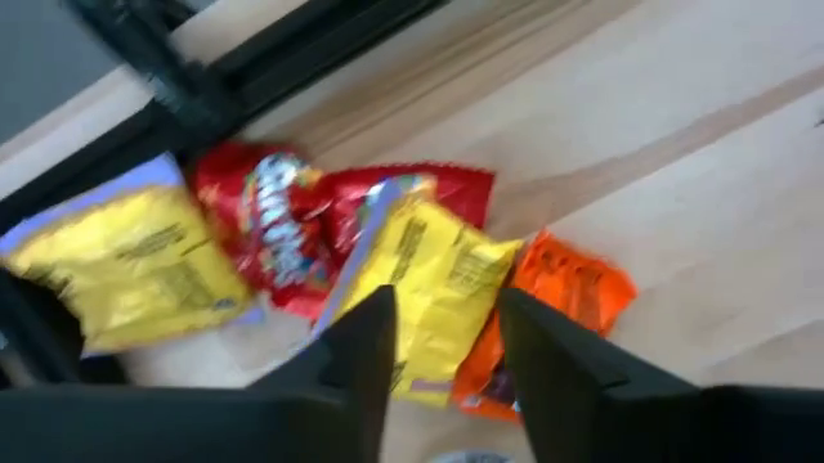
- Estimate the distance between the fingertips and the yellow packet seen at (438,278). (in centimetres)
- 3.2 cm
